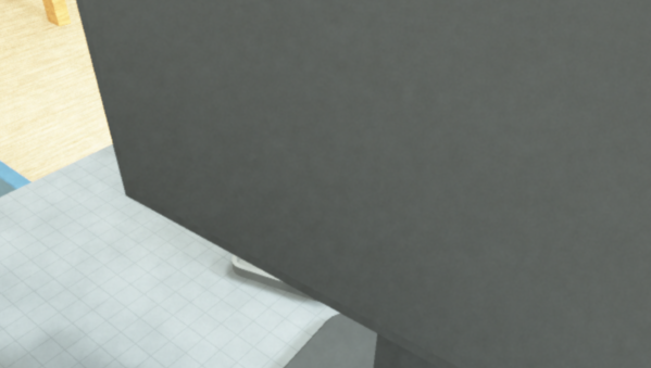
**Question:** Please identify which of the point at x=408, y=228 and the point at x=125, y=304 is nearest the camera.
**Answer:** The point at x=408, y=228

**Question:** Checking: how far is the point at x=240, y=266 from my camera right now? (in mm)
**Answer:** About 602 mm

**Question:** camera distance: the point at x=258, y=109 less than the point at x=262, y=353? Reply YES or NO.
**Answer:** YES

